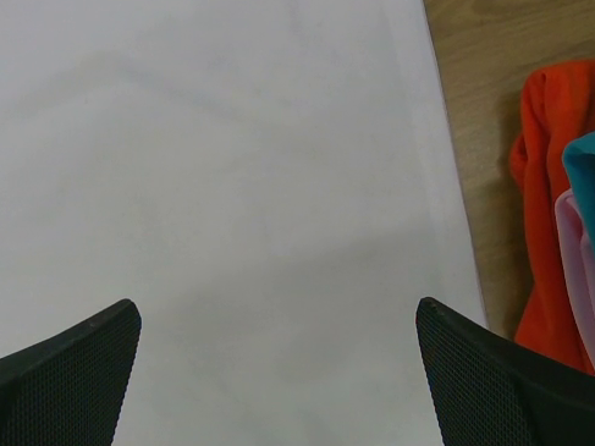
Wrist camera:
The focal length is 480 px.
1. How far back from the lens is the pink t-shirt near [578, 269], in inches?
Roughly 7.8 in.
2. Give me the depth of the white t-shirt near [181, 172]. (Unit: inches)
Roughly 10.8 in.
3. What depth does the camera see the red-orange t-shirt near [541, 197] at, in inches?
Roughly 8.6 in.
